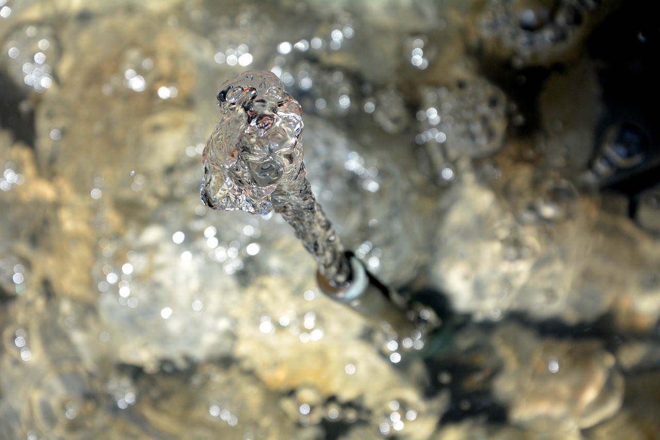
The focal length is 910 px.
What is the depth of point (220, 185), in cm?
45.4
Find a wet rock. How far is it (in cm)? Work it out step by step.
Pixel: (555, 380)
Edge pixels: (504, 364), (621, 400)
Size in pixels = sqrt((621 - 504)**2 + (400 - 364)**2) = 122 px
Real size ~ 7.8 cm
Depth = focal length * real size / size in pixels = 910 * 7.8 / 122 = 58.2 cm
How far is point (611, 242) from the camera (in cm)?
59.3
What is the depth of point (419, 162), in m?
0.623
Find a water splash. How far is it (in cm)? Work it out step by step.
Pixel: (267, 166)
Edge pixels: (226, 82), (334, 287)
Size in pixels = sqrt((334 - 226)**2 + (287 - 82)**2) = 232 px
Real size ~ 11.2 cm
Depth = focal length * real size / size in pixels = 910 * 11.2 / 232 = 43.9 cm
